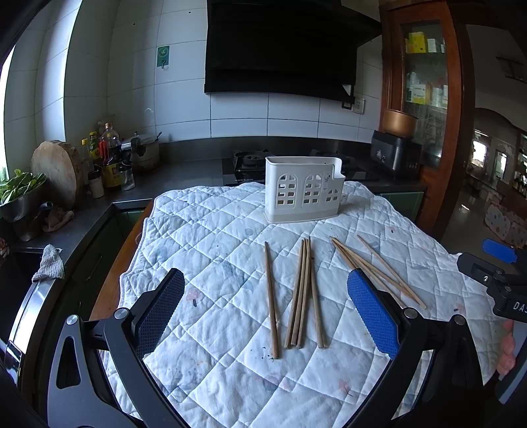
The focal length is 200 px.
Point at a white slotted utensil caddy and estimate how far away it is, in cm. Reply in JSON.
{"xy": [302, 186], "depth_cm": 44.3}
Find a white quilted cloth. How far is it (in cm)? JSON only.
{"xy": [211, 363], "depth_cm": 18.8}
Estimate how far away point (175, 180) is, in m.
0.788
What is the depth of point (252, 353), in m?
0.204
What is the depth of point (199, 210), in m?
0.520
